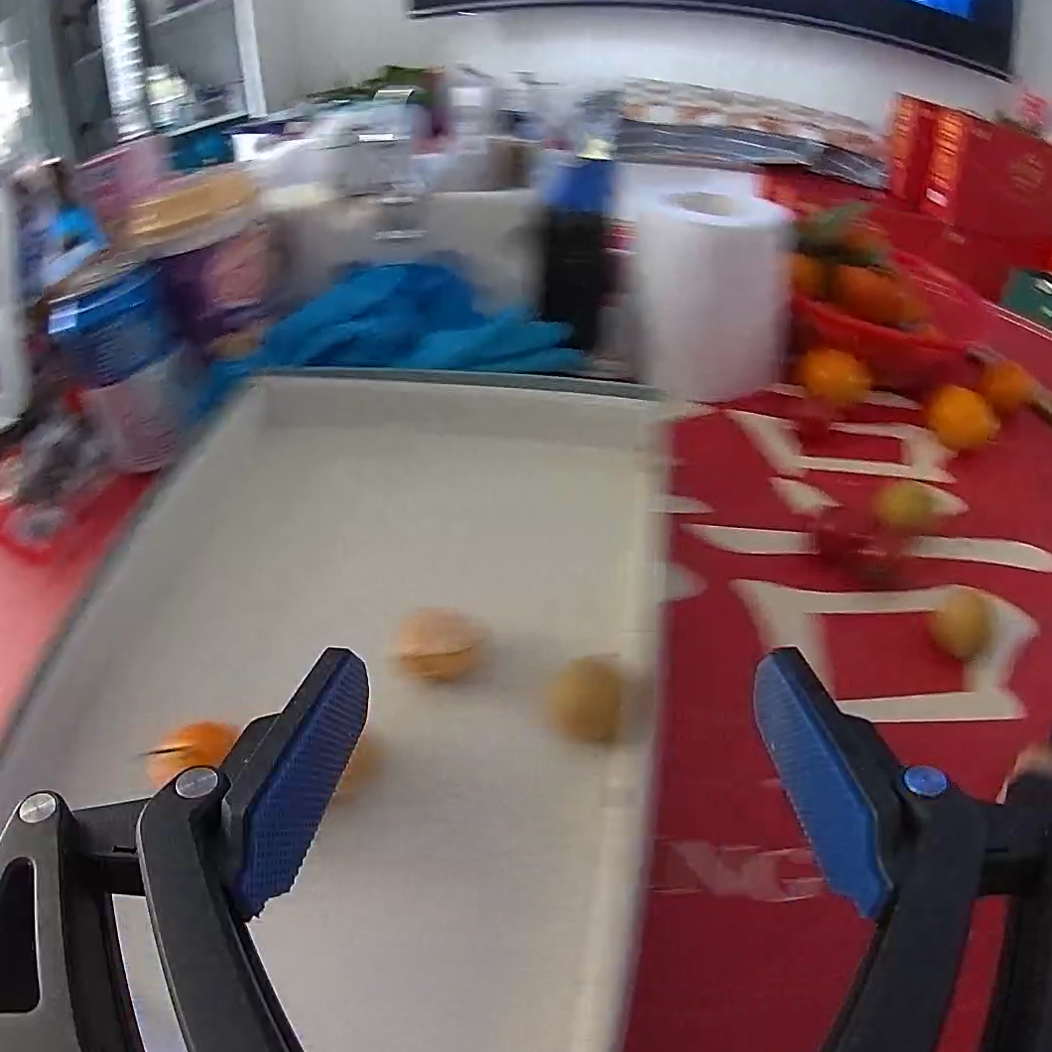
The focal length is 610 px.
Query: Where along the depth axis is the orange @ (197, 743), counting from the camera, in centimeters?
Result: ~14.5 centimeters
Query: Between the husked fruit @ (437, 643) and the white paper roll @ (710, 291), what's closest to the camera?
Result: the husked fruit
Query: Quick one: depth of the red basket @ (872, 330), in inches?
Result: ~10.9 inches
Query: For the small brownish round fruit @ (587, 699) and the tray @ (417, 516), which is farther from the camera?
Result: the tray
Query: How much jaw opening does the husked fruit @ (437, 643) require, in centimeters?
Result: ~2.8 centimeters
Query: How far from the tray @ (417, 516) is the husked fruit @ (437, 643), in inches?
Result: ~3.2 inches
